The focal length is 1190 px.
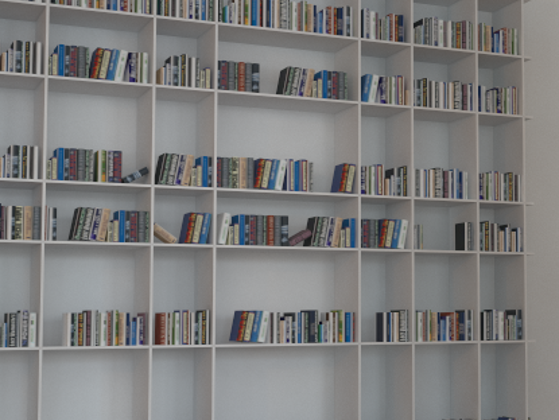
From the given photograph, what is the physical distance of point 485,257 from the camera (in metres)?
4.56

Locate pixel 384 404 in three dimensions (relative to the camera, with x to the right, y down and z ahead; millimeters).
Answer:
(386, 717, 4366)

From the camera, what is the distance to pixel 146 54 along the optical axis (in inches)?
156

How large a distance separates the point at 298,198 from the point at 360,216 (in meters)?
0.24

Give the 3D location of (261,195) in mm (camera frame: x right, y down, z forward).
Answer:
(-57, -48, 4155)

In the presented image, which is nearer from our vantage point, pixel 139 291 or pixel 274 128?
pixel 139 291

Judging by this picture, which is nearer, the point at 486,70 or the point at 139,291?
the point at 139,291

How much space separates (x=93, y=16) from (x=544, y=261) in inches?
77.0

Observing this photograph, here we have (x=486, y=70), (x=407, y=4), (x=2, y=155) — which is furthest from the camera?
(x=486, y=70)

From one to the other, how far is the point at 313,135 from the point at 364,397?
3.20 feet

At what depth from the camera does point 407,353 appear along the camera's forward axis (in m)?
4.21

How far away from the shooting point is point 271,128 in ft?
14.2

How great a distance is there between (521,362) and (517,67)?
1114mm

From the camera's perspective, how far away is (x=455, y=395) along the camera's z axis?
4.41 m

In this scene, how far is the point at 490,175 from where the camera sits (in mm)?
4359

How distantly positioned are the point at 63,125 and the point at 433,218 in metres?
1.39

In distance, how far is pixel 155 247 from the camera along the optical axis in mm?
3970

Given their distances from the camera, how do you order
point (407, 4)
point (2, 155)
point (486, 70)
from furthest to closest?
point (486, 70), point (407, 4), point (2, 155)

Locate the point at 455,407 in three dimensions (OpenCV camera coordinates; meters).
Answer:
(0.66, 0.74, 4.41)

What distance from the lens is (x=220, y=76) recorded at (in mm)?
4061

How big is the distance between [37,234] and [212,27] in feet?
2.96

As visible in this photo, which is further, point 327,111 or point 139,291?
point 327,111

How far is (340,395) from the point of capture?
4249 mm
